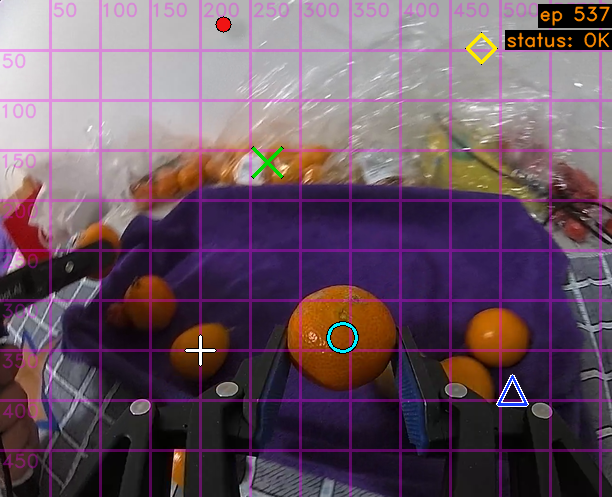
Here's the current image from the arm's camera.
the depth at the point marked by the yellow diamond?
16.3 centimetres

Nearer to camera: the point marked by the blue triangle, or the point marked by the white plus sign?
the point marked by the blue triangle

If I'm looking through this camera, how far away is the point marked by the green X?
33.2 centimetres

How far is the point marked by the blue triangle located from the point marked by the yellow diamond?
24.1 centimetres

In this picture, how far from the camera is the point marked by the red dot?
32.4 centimetres

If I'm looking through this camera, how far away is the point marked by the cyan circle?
9.7 centimetres

